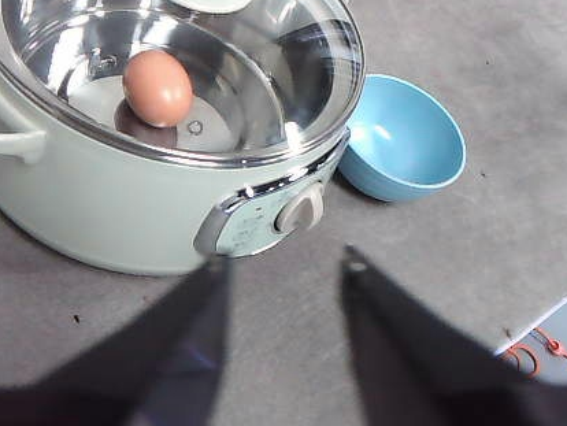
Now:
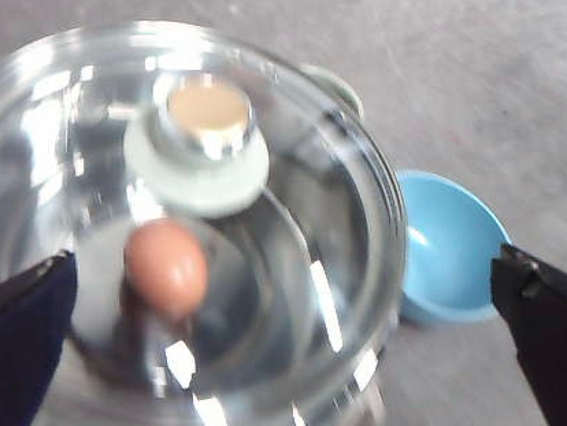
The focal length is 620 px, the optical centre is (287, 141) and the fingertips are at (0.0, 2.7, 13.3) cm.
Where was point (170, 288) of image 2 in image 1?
[159, 101]
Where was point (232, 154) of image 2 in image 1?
out of view
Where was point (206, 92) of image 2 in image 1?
out of view
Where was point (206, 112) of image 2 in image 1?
out of view
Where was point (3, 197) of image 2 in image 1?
[35, 12]
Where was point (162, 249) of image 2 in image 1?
[156, 70]
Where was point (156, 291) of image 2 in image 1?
[148, 102]
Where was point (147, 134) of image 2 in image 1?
out of view
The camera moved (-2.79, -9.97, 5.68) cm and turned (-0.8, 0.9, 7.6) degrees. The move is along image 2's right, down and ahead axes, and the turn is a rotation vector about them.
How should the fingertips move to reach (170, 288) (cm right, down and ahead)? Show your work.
Match in image 1: (159, 101)
Lens distortion: small
With the camera's turn undone = (159, 101) rotated by (0.8, -0.9, -7.6) degrees = (144, 110)
Disparity in y = 110 - 288 = -178 px
Pixels from centre = 110 - 141 = -31 px
Depth = (focal length * move down - pixels from centre * move ahead) / disparity = (620 * (-9.97) - (-31) * 5.68) / (-178) = (-6181.4 - (-176.08)) / (-178) = -6005.32 / (-178) = 33.7 cm
Right of the camera = (x - centre x) * depth / focal length = (170 - 287) * 33.7 / 620 = -6.4 cm
Down from the camera = (y - centre y) * depth / focal length = (288 - 141) * 33.7 / 620 = 8.0 cm
Offset = (right, down, depth) - fingertips = (-6.4, 8.0, 33.7) - (0.0, 2.7, 13.3) = (-6.4, 5.3, 20.4) cm
Would closing now pinch that exact spot? no
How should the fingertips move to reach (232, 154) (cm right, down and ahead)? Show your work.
Match in image 1: out of view, so can't triangulate
Depth by eye: about 27.9 cm
Right of the camera = (x - centre x) * depth / focal length = (232 - 287) * 27.9 / 620 = -2.5 cm
Down from the camera = (y - centre y) * depth / focal length = (154 - 141) * 27.9 / 620 = 0.6 cm
Offset = (right, down, depth) - fingertips = (-2.5, 0.6, 27.9) - (0.0, 2.7, 13.3) = (-2.5, -2.1, 14.6) cm
Would closing now pinch that exact spot? no
